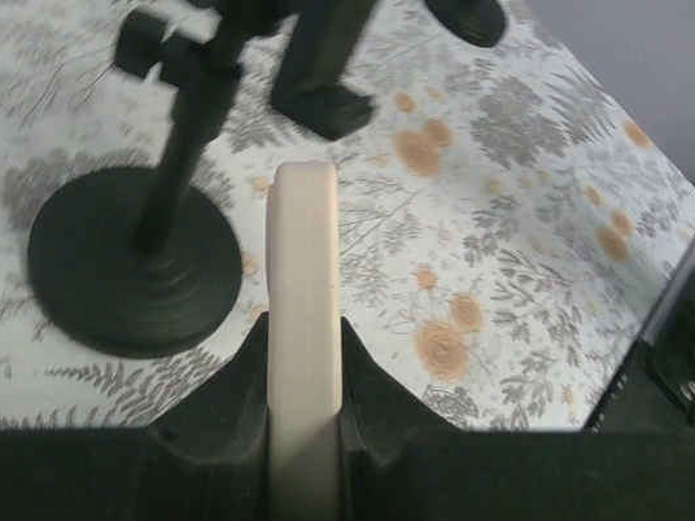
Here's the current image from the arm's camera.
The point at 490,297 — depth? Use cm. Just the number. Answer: 42.5
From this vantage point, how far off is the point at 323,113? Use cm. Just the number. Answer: 15.5
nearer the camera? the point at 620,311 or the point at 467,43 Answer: point at 620,311
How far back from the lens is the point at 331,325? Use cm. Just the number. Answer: 9.1
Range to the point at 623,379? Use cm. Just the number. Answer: 45.4
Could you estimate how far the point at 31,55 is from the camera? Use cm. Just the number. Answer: 32.8
